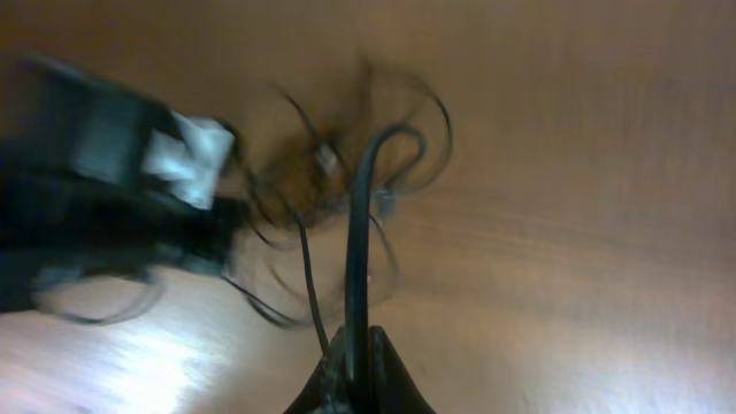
Input: Which is the more faraway one, the surface at (362, 338) or the surface at (582, 350)?
Output: the surface at (582, 350)
Input: How far is the surface at (673, 110) from where the picture was taken?
Output: roughly 0.308 meters
Input: Guess how far the surface at (570, 189) is from the lens.
Output: roughly 0.326 meters
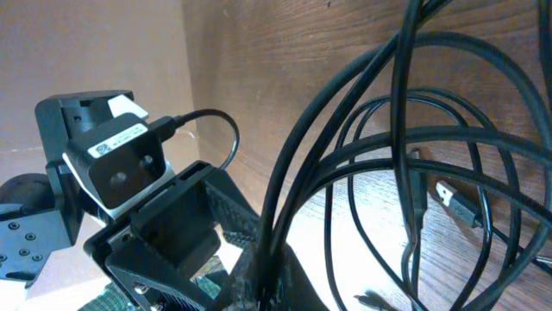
Input: Which is the more faraway one, the surface at (407, 243) or the surface at (95, 42)?
Output: the surface at (95, 42)
Input: How far is the surface at (200, 22) from where the picture was taken?
Output: roughly 0.622 meters
Input: Guess how far the surface at (177, 34) is from the lens.
Output: roughly 0.764 meters
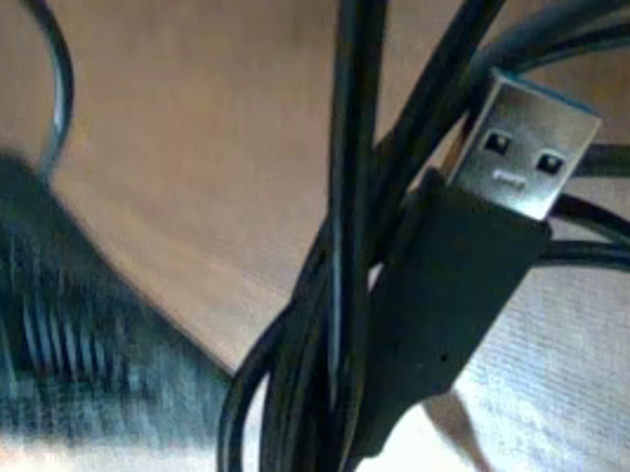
Input: Which is the more faraway one, the surface at (232, 350) or the surface at (315, 50)?
Output: the surface at (232, 350)
Input: How far is the surface at (272, 241) from where the picture was taken?
Output: roughly 0.276 meters
Input: Guess how far the surface at (152, 166) is from the lens.
Output: roughly 0.348 meters
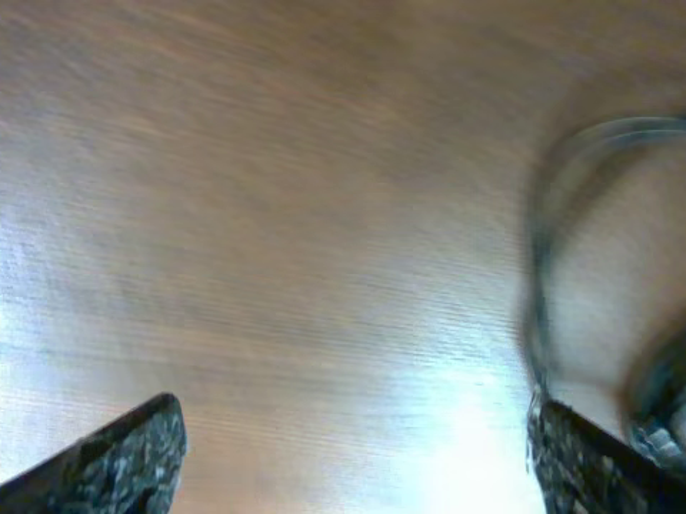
Input: Which is the more faraway one, the surface at (175, 434) or the surface at (9, 204)?
Output: the surface at (9, 204)
Input: How far is the surface at (340, 354) from where the picture was taken?
Output: roughly 0.168 meters
Input: Guess how far the surface at (472, 410) is from the lens.
Output: roughly 0.183 meters
